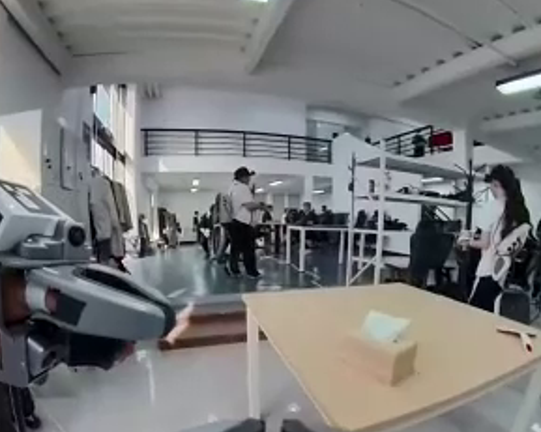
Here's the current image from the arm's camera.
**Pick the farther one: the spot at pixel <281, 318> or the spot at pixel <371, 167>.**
The spot at pixel <371, 167>

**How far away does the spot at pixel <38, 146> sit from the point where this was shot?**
1.42m

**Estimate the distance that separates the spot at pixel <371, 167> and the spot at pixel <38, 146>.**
3.36m

